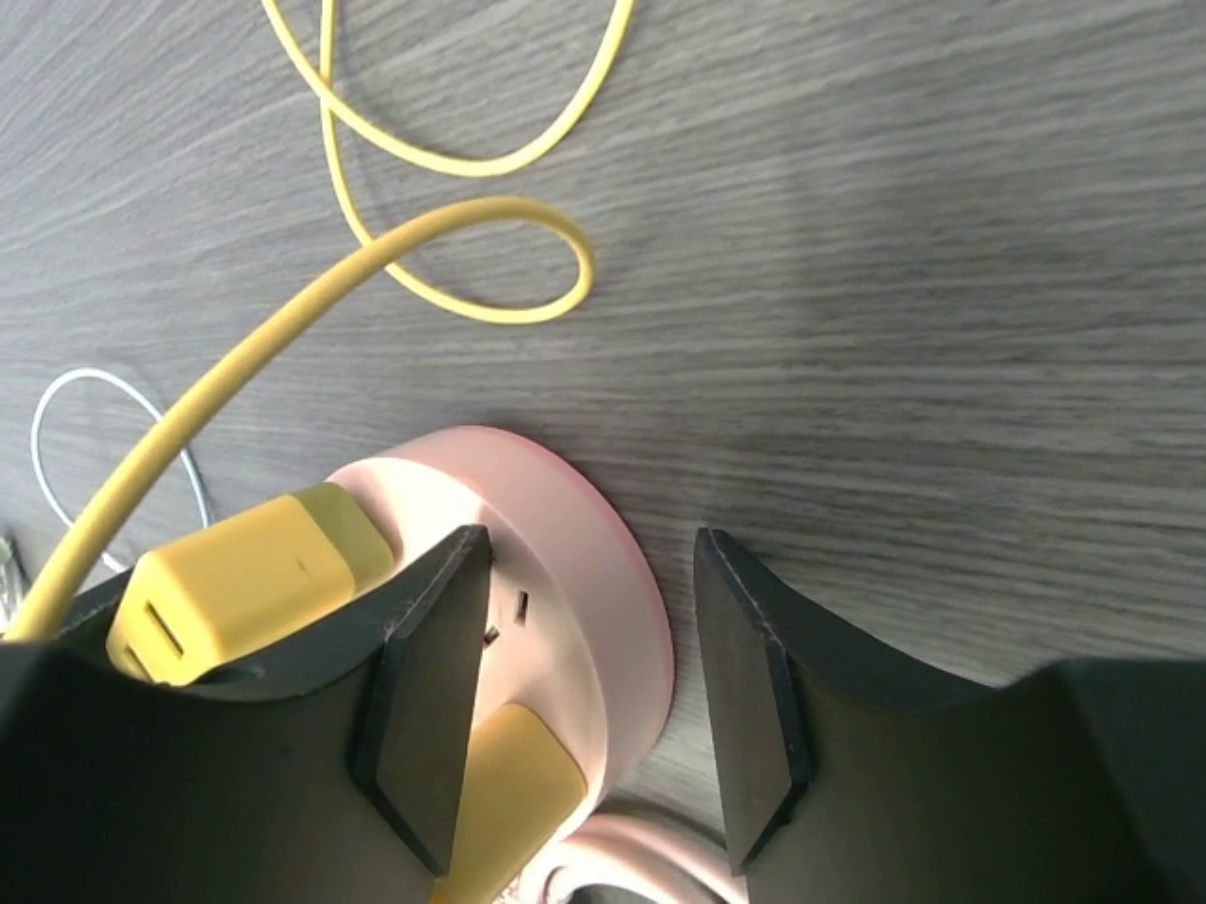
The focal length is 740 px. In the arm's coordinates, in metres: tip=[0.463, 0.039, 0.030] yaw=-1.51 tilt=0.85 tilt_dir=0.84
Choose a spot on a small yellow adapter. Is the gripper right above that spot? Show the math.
Small yellow adapter: at (245, 582)
Spot straight below the gripper: (591, 540)
Offset right in the picture ≈ -0.042 m
Offset up in the picture ≈ -0.003 m
Picture right, in the arm's axes = (cos(yaw), sin(yaw)) = (cos(-1.51), sin(-1.51)) = (0.061, -0.998)
Picture up, in the arm's axes = (-sin(yaw), cos(yaw)) = (0.998, 0.061)
Move = offset right × picture right + offset up × picture up = -0.042 × (0.061, -0.998) + (-0.003) × (0.998, 0.061) = (-0.006, 0.042) m
Target = tip + move = (0.463, 0.039) + (-0.006, 0.042) = (0.457, 0.081) m
Distance to move = √((-0.006)² + 0.042²) = 0.042 m
Lined up (within 0.02 m)? 0.042 ≥ 0.02, so no
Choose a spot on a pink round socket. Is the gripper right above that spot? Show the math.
Pink round socket: at (579, 650)
Spot straight below the gripper: (591, 540)
Offset right in the picture ≈ 0.006 m
Offset up in the picture ≈ -0.018 m
Picture right, in the arm's axes = (cos(yaw), sin(yaw)) = (cos(-1.51), sin(-1.51)) = (0.061, -0.998)
Picture up, in the arm's axes = (-sin(yaw), cos(yaw)) = (0.998, 0.061)
Move = offset right × picture right + offset up × picture up = 0.006 × (0.061, -0.998) + (-0.018) × (0.998, 0.061) = (-0.018, -0.007) m
Target = tip + move = (0.463, 0.039) + (-0.018, -0.007) = (0.445, 0.032) m
Distance to move = √((-0.018)² + (-0.007)²) = 0.019 m
Lined up (within 0.02 m)? 0.019 < 0.02, so yes
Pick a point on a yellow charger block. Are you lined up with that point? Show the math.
Yellow charger block: at (524, 786)
Spot straight below the gripper: (591, 540)
Offset right in the picture ≈ 0.003 m
Offset up in the picture ≈ -0.044 m
Picture right, in the arm's axes = (cos(yaw), sin(yaw)) = (cos(-1.51), sin(-1.51)) = (0.061, -0.998)
Picture up, in the arm's axes = (-sin(yaw), cos(yaw)) = (0.998, 0.061)
Move = offset right × picture right + offset up × picture up = 0.003 × (0.061, -0.998) + (-0.044) × (0.998, 0.061) = (-0.044, -0.006) m
Target = tip + move = (0.463, 0.039) + (-0.044, -0.006) = (0.419, 0.033) m
Distance to move = √((-0.044)² + (-0.006)²) = 0.044 m
Lined up (within 0.02 m)? 0.044 ≥ 0.02, so no
